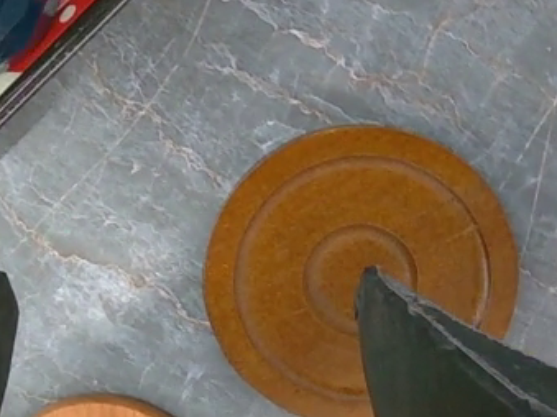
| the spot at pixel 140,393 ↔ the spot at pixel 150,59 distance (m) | 0.127 |
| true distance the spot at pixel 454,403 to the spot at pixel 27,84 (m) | 0.197 |
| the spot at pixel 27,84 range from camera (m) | 0.244 |
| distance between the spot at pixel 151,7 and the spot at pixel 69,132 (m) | 0.054 |
